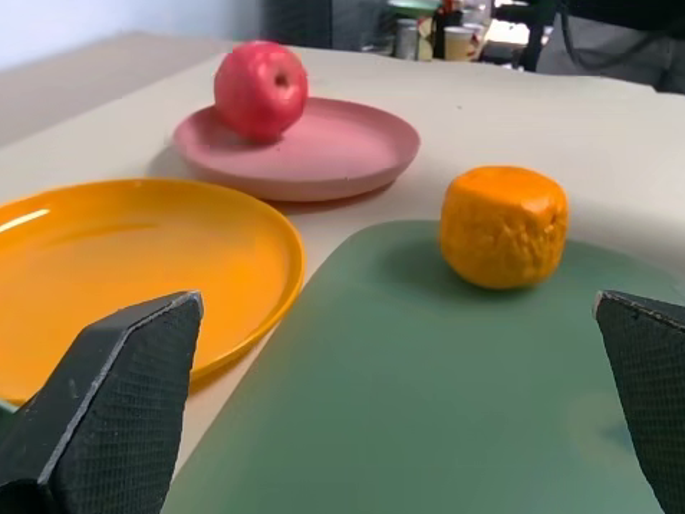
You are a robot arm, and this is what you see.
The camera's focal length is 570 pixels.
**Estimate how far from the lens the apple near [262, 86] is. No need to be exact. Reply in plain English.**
Somewhere near 43 centimetres.

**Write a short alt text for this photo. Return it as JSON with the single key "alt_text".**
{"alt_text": "A robot gripper's dark jaws over a table with toy-like fruit and colourful plates"}

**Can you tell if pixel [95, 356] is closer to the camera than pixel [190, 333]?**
Yes

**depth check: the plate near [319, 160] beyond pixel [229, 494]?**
Yes

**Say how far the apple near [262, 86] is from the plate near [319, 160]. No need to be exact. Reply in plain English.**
Just about 7 centimetres.

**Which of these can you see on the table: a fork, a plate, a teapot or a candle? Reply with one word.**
Plate

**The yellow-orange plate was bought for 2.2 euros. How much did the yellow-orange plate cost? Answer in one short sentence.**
The yellow-orange plate cost 2.2 euros.

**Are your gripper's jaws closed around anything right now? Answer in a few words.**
No, they're empty.

